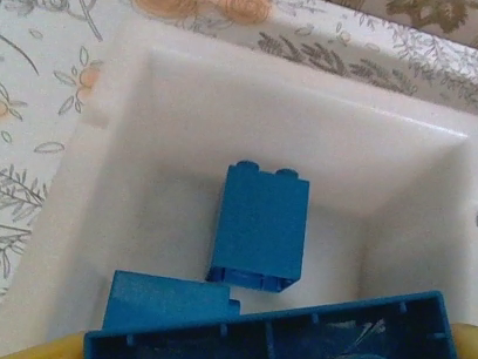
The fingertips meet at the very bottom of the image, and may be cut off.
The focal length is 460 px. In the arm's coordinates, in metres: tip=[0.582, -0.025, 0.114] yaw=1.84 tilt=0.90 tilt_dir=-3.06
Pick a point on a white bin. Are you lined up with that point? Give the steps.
White bin: pixel (185, 106)
Going straight down, the gripper lands at: (275, 350)
Offset right in the picture ~ -0.021 m
Offset up in the picture ~ 0.077 m
Picture right, in the arm's axes = (cos(yaw), sin(yaw)) = (cos(1.84), sin(1.84)) = (-0.266, 0.964)
Picture up, in the arm's axes = (-sin(yaw), cos(yaw)) = (-0.964, -0.266)
Move = offset right * picture right + offset up * picture up = -0.021 * (-0.266, 0.964) + 0.077 * (-0.964, -0.266) = (-0.069, -0.041) m
New position = tip + move = (0.582, -0.025) + (-0.069, -0.041) = (0.513, -0.066) m
Length of the move = sqrt((-0.069)**2 + (-0.041)**2) = 0.080 m
Lined up (within 0.02 m)? 0.080 >= 0.02, so no
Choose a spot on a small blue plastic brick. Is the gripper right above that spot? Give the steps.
Small blue plastic brick: pixel (258, 252)
Going straight down, the gripper lands at: (275, 350)
Offset right in the picture ~ 0.008 m, ignoring height (the point only appears left of the landing spot because of the viewpoint)
Offset up in the picture ~ 0.036 m
Picture right, in the arm's axes = (cos(yaw), sin(yaw)) = (cos(1.84), sin(1.84)) = (-0.266, 0.964)
Picture up, in the arm's axes = (-sin(yaw), cos(yaw)) = (-0.964, -0.266)
Move = offset right * picture right + offset up * picture up = 0.008 * (-0.266, 0.964) + 0.036 * (-0.964, -0.266) = (-0.037, -0.002) m
New position = tip + move = (0.582, -0.025) + (-0.037, -0.002) = (0.545, -0.027) m
Length of the move = sqrt((-0.037)**2 + (-0.002)**2) = 0.037 m
Lined up (within 0.02 m)? 0.037 >= 0.02, so no
